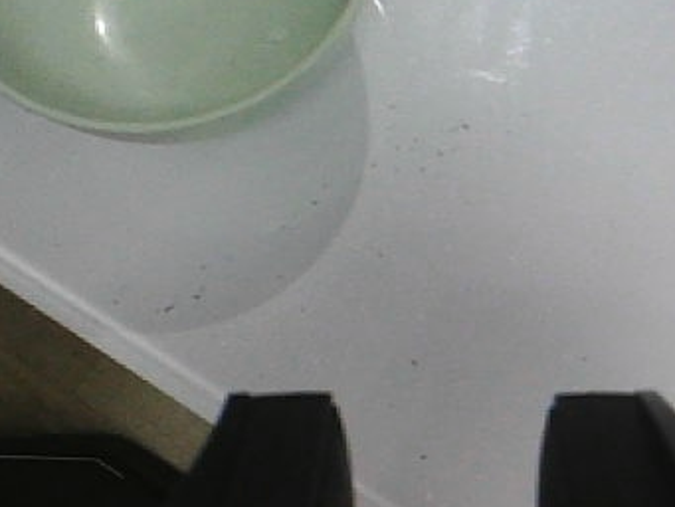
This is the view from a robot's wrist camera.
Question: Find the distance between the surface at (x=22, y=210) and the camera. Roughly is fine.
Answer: about 34 centimetres

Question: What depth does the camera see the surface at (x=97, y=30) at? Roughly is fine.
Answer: about 33 centimetres

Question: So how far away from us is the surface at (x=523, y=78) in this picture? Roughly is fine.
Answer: about 33 centimetres

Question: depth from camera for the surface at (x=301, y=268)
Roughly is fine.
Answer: about 32 centimetres

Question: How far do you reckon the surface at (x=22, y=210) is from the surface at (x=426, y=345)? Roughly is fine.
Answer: about 14 centimetres

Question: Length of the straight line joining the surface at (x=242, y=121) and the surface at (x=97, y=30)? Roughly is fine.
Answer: about 8 centimetres

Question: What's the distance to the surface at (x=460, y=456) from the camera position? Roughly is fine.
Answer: about 31 centimetres

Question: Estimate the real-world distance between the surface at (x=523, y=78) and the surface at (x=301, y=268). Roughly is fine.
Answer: about 10 centimetres

